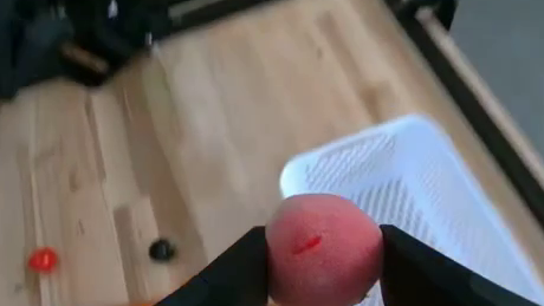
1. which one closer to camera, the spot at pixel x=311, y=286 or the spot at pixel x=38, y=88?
the spot at pixel x=311, y=286
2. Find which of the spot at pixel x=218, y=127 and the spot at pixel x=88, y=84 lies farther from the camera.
the spot at pixel x=218, y=127
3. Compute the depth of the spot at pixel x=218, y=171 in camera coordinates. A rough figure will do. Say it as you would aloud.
forty-four centimetres
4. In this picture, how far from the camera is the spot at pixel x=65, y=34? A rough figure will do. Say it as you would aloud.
thirty centimetres
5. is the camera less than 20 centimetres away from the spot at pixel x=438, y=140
no
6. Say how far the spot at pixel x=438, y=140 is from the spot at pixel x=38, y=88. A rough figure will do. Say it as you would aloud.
fifty-one centimetres
